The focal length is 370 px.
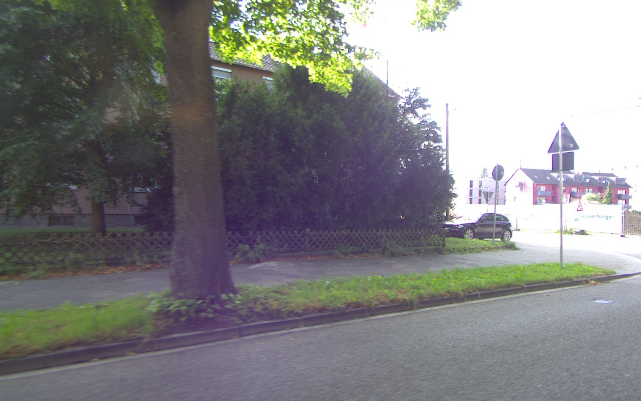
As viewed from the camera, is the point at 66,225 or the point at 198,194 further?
the point at 66,225

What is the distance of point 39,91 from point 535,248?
17.0 meters

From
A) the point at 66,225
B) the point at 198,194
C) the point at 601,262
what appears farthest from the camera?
the point at 66,225

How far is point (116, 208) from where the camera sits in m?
19.0

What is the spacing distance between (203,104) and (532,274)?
23.4 ft

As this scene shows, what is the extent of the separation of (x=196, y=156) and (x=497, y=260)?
849 cm

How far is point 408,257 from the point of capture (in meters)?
9.98

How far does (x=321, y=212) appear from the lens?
36.6ft

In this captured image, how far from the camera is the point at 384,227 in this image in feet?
43.8

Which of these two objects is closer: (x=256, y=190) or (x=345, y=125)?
(x=256, y=190)

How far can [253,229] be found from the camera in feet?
35.6

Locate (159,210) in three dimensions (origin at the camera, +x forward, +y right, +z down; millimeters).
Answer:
(10843, -4629, 278)

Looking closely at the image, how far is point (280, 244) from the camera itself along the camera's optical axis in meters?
9.60

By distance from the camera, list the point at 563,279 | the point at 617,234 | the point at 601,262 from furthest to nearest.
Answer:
the point at 617,234 > the point at 601,262 > the point at 563,279

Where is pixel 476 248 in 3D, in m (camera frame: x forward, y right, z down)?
(12.37, 5.32, 1.58)

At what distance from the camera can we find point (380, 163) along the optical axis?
11077 millimetres

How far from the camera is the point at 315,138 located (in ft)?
40.2

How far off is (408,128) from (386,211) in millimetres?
2801

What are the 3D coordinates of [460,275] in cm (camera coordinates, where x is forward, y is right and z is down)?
(730, 282, 145)

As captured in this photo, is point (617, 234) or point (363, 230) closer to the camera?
point (363, 230)

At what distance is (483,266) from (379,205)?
15.4 ft

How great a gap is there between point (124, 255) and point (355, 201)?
647 cm

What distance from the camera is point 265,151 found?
13293 mm
